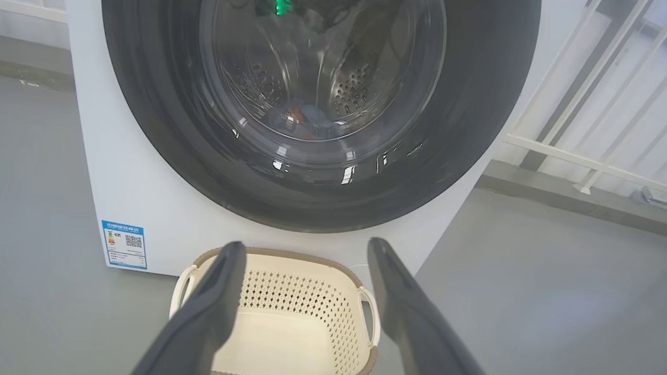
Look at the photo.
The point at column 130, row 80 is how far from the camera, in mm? 328 mm
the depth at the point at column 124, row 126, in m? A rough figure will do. 0.39 m
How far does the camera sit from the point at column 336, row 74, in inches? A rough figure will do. 16 in
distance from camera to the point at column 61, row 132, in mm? 812 mm
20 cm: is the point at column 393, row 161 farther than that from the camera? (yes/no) yes
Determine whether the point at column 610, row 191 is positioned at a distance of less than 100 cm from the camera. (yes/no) no
